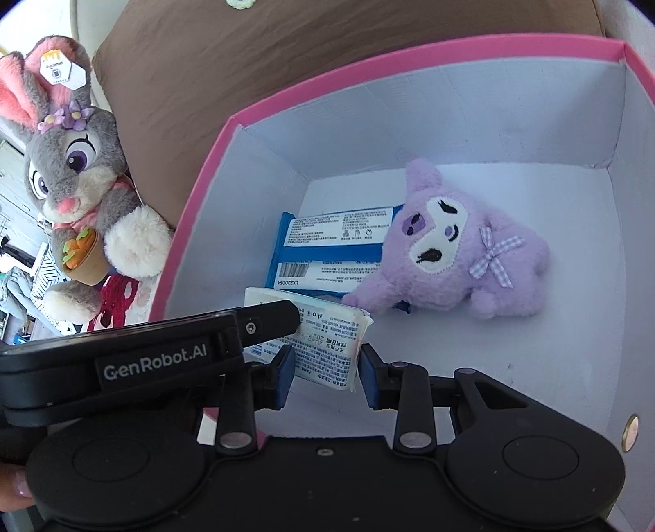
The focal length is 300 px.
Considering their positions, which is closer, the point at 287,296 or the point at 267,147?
the point at 287,296

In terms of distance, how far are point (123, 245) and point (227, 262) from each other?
0.274 m

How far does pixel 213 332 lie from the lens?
8.8cm

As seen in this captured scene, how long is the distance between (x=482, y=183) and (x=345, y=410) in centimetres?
18.8

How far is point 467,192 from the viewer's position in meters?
0.196

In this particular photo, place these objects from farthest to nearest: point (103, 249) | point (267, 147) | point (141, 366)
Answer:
1. point (103, 249)
2. point (267, 147)
3. point (141, 366)

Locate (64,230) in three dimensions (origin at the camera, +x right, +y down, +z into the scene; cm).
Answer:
(-45.5, -9.4, 38.4)

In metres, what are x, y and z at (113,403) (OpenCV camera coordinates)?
(-0.056, 0.031, 0.062)

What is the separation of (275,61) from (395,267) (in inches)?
7.15

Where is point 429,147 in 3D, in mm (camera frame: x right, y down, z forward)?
(77, -100, 199)

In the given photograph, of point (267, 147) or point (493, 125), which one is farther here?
point (267, 147)

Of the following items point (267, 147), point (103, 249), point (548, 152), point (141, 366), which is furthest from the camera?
point (103, 249)

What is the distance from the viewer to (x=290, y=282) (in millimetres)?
233

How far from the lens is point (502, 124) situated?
0.488ft

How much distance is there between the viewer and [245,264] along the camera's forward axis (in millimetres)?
249

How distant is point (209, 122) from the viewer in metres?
0.257

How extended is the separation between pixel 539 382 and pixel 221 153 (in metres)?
0.272

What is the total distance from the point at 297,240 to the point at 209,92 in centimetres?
16.9

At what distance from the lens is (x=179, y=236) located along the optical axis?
202 mm

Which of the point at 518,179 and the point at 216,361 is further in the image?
the point at 518,179

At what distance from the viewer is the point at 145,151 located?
33.5cm

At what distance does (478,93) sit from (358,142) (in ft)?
0.343

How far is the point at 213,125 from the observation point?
0.259 m
